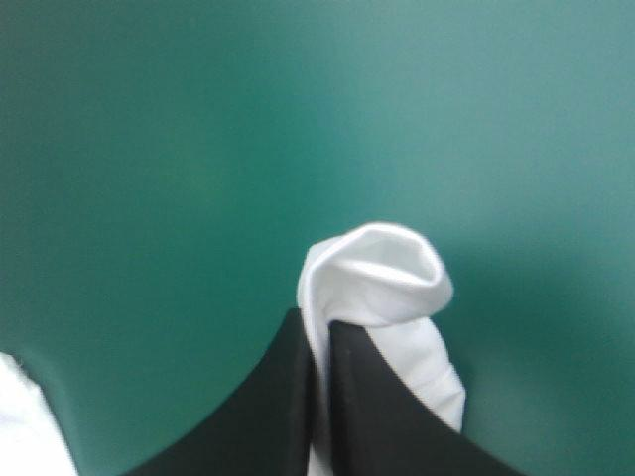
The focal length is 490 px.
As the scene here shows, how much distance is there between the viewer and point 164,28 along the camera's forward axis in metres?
0.291

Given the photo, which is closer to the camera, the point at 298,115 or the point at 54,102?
the point at 298,115

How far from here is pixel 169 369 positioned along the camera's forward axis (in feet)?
0.872

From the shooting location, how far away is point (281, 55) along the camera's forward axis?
0.253 meters

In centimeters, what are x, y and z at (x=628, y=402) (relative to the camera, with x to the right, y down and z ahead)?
(11.0, 6.6, 17.3)

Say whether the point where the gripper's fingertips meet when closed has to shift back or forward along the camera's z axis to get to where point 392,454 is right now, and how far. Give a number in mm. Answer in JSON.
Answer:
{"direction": "back", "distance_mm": 59}

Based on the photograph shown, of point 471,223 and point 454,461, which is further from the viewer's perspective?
point 471,223

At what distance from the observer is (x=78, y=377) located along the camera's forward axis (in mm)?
295

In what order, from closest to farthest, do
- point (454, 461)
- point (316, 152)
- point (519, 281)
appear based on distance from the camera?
1. point (454, 461)
2. point (519, 281)
3. point (316, 152)

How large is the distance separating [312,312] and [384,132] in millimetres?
132

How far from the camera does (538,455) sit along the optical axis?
0.185 meters

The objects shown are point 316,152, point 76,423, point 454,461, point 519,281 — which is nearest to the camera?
point 454,461

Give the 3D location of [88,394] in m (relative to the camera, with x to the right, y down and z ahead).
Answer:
(-0.134, 0.105, 0.290)

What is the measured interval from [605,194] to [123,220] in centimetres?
24.6

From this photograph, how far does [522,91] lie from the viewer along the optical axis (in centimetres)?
19.9

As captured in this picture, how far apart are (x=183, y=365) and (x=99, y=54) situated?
201 mm

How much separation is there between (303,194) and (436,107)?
0.242 ft

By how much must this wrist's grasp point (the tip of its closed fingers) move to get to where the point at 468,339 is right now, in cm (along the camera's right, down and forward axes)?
(6.0, 1.8, 7.7)

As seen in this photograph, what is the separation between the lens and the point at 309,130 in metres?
0.241

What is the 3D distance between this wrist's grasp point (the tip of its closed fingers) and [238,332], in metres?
0.135

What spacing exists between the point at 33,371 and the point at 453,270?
27.2cm

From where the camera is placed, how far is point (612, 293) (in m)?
0.179

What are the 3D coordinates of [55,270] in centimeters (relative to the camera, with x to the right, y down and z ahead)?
(-16.6, 3.5, 31.3)

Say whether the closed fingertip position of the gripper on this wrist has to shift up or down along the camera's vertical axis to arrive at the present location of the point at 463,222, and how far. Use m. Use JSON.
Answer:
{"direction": "up", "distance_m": 0.029}

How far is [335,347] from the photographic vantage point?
9.8 centimetres

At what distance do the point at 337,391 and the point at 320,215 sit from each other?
0.480 ft

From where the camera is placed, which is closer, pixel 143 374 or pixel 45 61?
pixel 143 374
